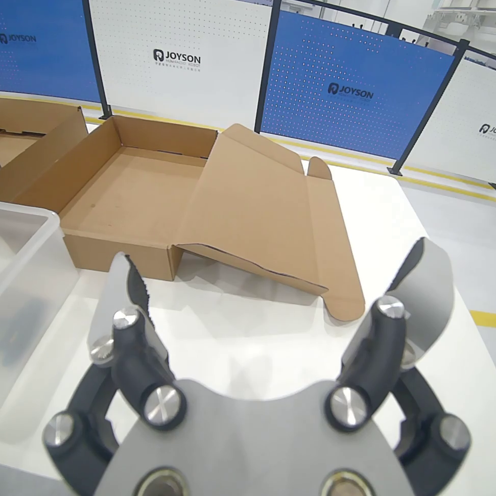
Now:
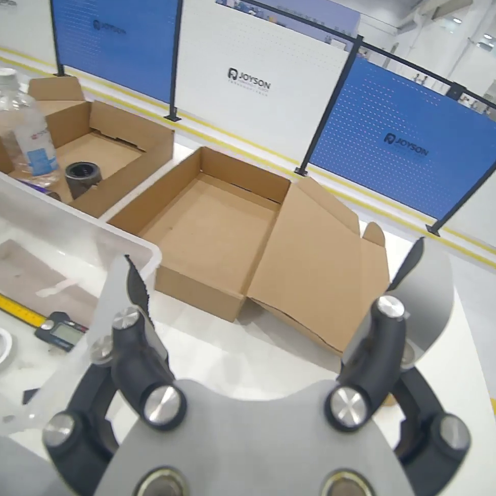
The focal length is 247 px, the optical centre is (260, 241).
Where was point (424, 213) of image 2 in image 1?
[382, 156]
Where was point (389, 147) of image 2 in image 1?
[334, 98]
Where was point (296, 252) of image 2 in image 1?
[229, 195]
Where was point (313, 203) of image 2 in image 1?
[246, 148]
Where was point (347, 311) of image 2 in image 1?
[297, 243]
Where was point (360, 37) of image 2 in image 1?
out of view
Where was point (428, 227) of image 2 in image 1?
[390, 169]
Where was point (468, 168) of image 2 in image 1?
[414, 101]
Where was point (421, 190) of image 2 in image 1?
[375, 134]
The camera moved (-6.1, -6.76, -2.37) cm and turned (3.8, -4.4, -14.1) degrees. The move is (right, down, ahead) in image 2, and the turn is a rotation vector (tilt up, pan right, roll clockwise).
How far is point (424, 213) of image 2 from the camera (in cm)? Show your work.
Match in image 1: (382, 156)
Lens distortion: small
Without the rotation = (382, 156) rotated by (-3.8, 4.4, 14.1) degrees = (420, 206)
Shift in y = 206 − 213 = -7 px, too small to triangulate
Depth ≈ 234.8 cm
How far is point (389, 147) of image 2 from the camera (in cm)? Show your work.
Match in image 1: (334, 98)
Lens distortion: small
Without the rotation = (334, 98) rotated by (-3.8, 4.4, 14.1) degrees = (383, 139)
Shift in y = 139 − 147 = -8 px, too small to triangulate
Depth ≈ 211.0 cm
